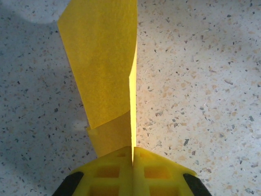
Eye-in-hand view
Can you measure pixel (5,51) to the table seen at (196,81)? Report lengths in centimeters. Return JSON. -> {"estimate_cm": 18.1}
Judge whether the table seen at (196,81) lies more than 20 centimetres away from the camera. Return JSON. -> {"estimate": false}
How far off is pixel (38,42) from whoever took this picture? Report lengths in centimeters. Return JSON. -> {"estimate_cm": 15.0}
Depth check: is pixel (88,106) in front of pixel (109,189) from the camera's point of view? Return JSON. -> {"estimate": false}
Pixel (195,51) to pixel (109,189), how far? Report lengths in centimeters. Return JSON. -> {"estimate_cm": 11.3}
Is pixel (195,51) located more distant from the camera compared to pixel (5,51)? Return JSON. -> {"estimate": false}
Report the point-to-point distance between pixel (12,159) and pixel (139,16). Report lengths in centimeters. Return JSON. -> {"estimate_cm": 16.8}
